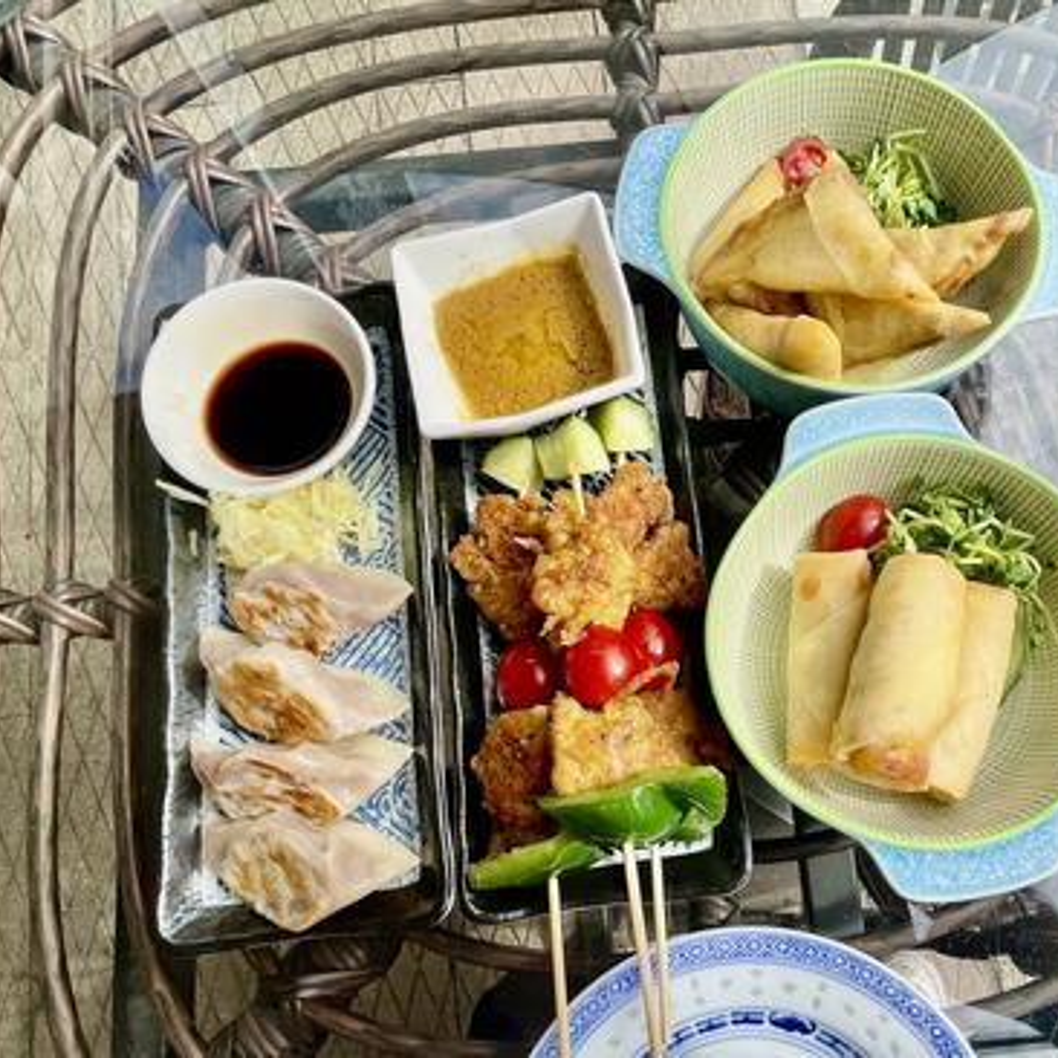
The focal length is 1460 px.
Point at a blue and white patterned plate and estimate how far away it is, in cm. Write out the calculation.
Location: (348, 651)
Endpoints: (174, 935), (394, 351)
Apparent size = sqrt((394 - 174)^2 + (935 - 351)^2) = 624 px
Physical size ≈ 25.3 cm
Depth = focal length * physical size / apparent size = 1460 * 25.3 / 624 = 59.2 cm
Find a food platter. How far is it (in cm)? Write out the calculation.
Location: (371, 654)
Endpoints: (244, 943), (371, 290)
Apparent size = sqrt((371 - 244)^2 + (943 - 290)^2) = 665 px
Physical size ≈ 26.4 cm
Depth = focal length * physical size / apparent size = 1460 * 26.4 / 665 = 58.0 cm
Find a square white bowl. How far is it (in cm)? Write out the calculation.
Location: (484, 261)
Endpoints: (406, 357), (617, 255)
Apparent size = sqrt((617 - 406)^2 + (357 - 255)^2) = 234 px
Physical size ≈ 9.7 cm
Depth = focal length * physical size / apparent size = 1460 * 9.7 / 234 = 60.5 cm
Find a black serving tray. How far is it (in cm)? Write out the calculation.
Location: (484, 640)
Endpoints: (542, 912), (628, 270)
Apparent size = sqrt((628 - 542)^2 + (912 - 270)^2) = 648 px
Physical size ≈ 25.9 cm
Depth = focal length * physical size / apparent size = 1460 * 25.9 / 648 = 58.4 cm
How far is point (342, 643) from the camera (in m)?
0.588
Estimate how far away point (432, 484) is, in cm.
60.1
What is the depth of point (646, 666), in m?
0.557
